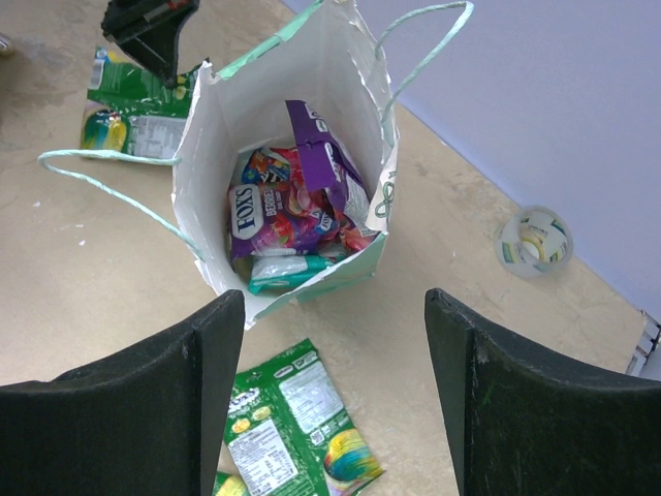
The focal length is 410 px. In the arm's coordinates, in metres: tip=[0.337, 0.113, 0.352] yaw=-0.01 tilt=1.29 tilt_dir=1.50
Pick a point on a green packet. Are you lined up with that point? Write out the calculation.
Green packet: at (301, 425)
Where the gripper would land if lowered straight down: (274, 378)
Offset right in the image: about 0.029 m
Offset up in the image: about -0.047 m
Image right, in the arm's axes = (cos(yaw), sin(yaw)) = (cos(-0.01), sin(-0.01)) = (1.000, -0.010)
Image up, in the arm's axes = (-sin(yaw), cos(yaw)) = (0.010, 1.000)
Move = offset right * image right + offset up * image up = 0.029 * (1.000, -0.010) + (-0.047) * (0.010, 1.000) = (0.029, -0.047) m
Goal = tip + move = (0.337, 0.113) + (0.029, -0.047) = (0.366, 0.066) m
Length of the move = sqrt(0.029^2 + (-0.047)^2) = 0.055 m
Lined up (within 0.02 m)? 0.055 >= 0.02, so no
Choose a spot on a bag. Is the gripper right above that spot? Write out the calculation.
Bag: at (310, 84)
Where the gripper would land if lowered straight down: (274, 378)
Offset right in the image: about 0.008 m
Offset up in the image: about 0.269 m
Image right, in the arm's axes = (cos(yaw), sin(yaw)) = (cos(-0.01), sin(-0.01)) = (1.000, -0.010)
Image up, in the arm's axes = (-sin(yaw), cos(yaw)) = (0.010, 1.000)
Move = offset right * image right + offset up * image up = 0.008 * (1.000, -0.010) + 0.269 * (0.010, 1.000) = (0.011, 0.269) m
Goal = tip + move = (0.337, 0.113) + (0.011, 0.269) = (0.348, 0.382) m
Length of the move = sqrt(0.011^2 + 0.269^2) = 0.269 m
Lined up (within 0.02 m)? 0.269 >= 0.02, so no
